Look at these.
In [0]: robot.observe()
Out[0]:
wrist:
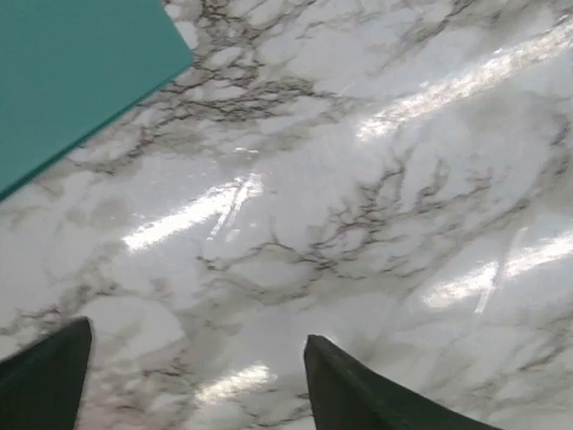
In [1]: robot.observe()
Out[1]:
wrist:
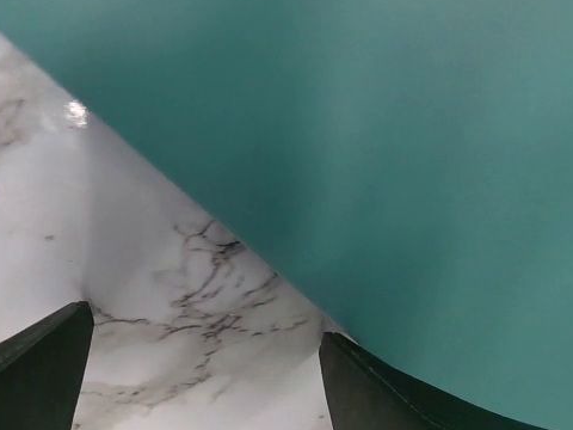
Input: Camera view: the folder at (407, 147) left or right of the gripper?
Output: Right, I think.
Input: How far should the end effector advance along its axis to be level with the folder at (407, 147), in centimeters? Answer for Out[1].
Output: Approx. 2.1 cm.
